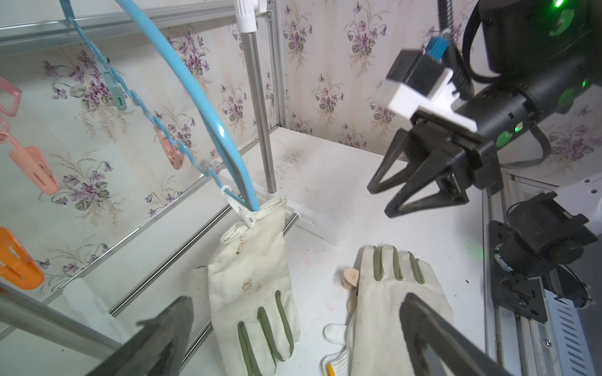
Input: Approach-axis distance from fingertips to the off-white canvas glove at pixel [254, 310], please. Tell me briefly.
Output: About 12.3 cm.
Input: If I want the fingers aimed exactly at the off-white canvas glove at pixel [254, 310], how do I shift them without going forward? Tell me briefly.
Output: I'd say 5.9 cm left and 18.5 cm down.
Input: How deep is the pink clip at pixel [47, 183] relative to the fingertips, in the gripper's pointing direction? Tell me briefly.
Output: The pink clip at pixel [47, 183] is 17.3 cm ahead.
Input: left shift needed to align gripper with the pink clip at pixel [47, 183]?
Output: Yep
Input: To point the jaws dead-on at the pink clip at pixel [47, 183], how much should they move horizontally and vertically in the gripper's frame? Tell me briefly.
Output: The gripper should go 31.2 cm left and 2.8 cm down.
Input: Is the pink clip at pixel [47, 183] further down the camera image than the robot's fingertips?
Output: Nope.
